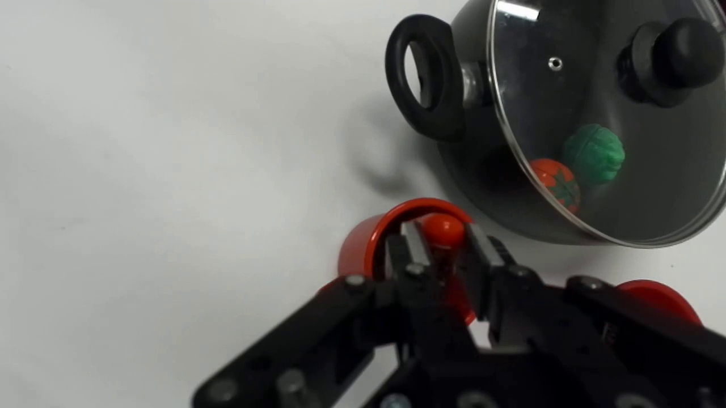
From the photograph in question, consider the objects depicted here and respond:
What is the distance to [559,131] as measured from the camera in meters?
0.403

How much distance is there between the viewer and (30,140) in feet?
0.910

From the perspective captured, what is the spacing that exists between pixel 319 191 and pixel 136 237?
13.6 centimetres

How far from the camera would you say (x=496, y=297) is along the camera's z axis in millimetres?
128

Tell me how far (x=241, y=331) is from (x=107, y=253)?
0.107m

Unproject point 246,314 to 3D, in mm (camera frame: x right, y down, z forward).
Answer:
(-87, 82, 311)

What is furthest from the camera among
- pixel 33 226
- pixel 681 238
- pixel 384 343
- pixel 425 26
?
pixel 681 238

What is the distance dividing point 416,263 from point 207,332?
22.6 cm

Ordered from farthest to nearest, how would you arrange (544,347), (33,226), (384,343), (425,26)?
(33,226) → (425,26) → (384,343) → (544,347)

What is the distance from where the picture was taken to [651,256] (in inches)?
17.61

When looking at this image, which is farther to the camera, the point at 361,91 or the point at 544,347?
the point at 361,91

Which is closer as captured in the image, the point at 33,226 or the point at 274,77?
the point at 33,226

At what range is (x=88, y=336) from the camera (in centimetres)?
27.9

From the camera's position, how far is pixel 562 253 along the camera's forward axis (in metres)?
0.409

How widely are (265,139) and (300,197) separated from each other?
0.175 feet

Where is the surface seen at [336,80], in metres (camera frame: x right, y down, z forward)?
(-0.022, -0.104, 0.349)

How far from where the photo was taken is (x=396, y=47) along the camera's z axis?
242 millimetres

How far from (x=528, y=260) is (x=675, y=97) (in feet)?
0.587

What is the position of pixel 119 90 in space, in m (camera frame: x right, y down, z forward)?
(-0.173, -0.081, 0.297)

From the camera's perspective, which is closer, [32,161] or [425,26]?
[425,26]

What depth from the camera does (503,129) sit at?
0.270 m

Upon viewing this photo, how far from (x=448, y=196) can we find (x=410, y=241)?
9.09 inches

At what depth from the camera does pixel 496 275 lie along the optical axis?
0.130 metres
